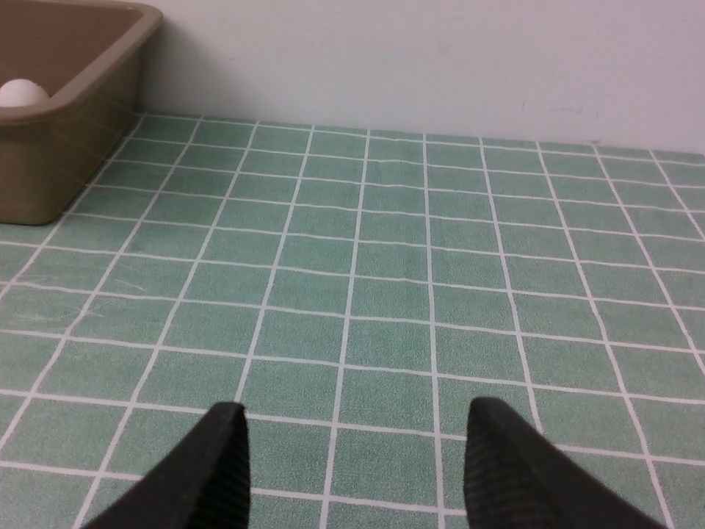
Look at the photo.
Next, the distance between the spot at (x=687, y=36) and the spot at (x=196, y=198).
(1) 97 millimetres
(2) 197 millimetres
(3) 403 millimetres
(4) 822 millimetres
3
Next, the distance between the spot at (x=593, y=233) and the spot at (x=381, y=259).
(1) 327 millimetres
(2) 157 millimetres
2
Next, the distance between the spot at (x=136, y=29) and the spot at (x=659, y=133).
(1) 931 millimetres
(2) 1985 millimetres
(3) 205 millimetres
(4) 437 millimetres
4
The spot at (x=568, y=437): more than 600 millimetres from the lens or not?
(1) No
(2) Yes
1
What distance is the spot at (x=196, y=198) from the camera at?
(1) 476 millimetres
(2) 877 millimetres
1
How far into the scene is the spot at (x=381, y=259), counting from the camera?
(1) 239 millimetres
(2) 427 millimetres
2
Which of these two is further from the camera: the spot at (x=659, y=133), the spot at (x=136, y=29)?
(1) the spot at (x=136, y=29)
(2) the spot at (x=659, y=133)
2
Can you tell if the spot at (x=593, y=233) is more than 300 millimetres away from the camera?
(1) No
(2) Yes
2
